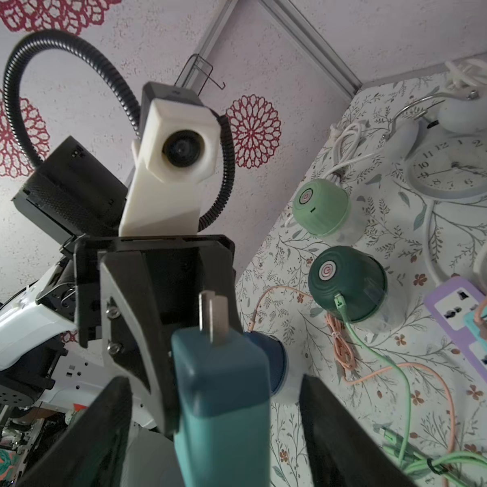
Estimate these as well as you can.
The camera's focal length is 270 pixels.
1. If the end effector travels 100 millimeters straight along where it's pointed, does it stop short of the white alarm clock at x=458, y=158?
yes
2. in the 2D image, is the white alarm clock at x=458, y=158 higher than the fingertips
Yes.
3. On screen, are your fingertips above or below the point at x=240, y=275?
The fingertips appear below the point at x=240, y=275 in the photo.
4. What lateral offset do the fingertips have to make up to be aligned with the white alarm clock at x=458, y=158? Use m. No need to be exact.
Something like 0.28 meters right.
